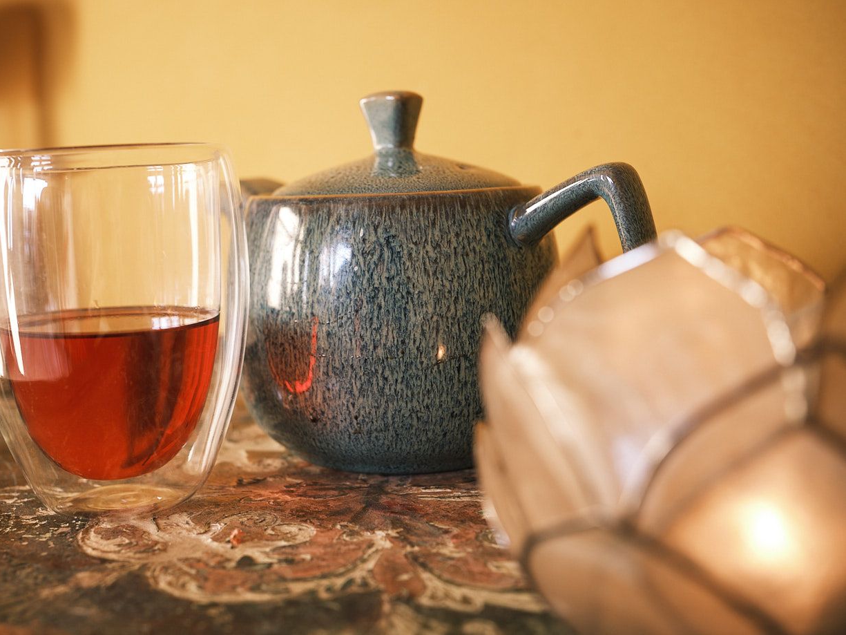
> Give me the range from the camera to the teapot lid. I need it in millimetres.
433
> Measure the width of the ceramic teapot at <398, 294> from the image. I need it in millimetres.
138
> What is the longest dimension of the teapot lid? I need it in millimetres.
81
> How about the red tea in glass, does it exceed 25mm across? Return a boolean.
true
